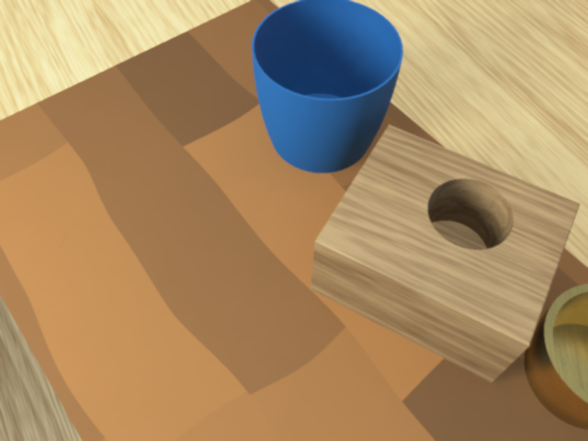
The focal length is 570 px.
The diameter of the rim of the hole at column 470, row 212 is 3 centimeters.
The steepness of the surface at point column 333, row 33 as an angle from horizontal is 86 deg.
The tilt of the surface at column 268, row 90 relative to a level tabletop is 89 deg.
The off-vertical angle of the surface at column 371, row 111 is 3 deg.
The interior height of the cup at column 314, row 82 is 6 centimeters.
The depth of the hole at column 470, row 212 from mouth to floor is 3 centimeters.
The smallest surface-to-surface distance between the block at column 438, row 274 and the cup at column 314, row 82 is 1 centimeter.
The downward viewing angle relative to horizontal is 58 deg.
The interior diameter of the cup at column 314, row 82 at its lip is 7 centimeters.
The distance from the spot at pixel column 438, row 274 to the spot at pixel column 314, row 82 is 15 centimeters.
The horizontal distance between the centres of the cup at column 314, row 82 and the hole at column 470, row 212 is 10 centimeters.
